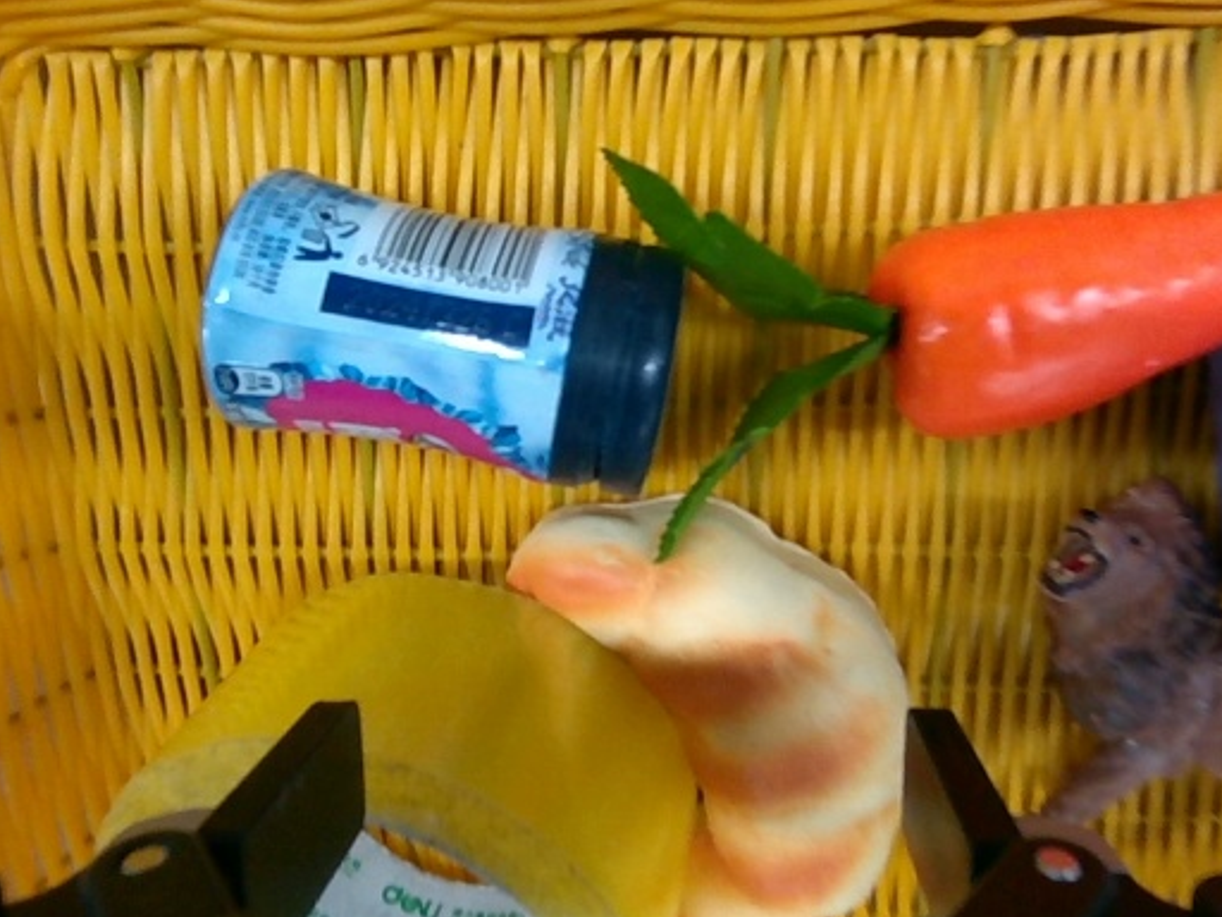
- Which way would a fan aimed from the small bottle seen at (514, 347) at the carrot toy push the air, right or left as seen by the camera?
- right
- A crop window is centered on the carrot toy. To re-center it on the croissant, which way should it slide, right or left?
- left
- Claim one: the tape sits left of the croissant. Claim two: the tape sits right of the croissant. Which claim is false, the first claim or the second claim?
- the second claim
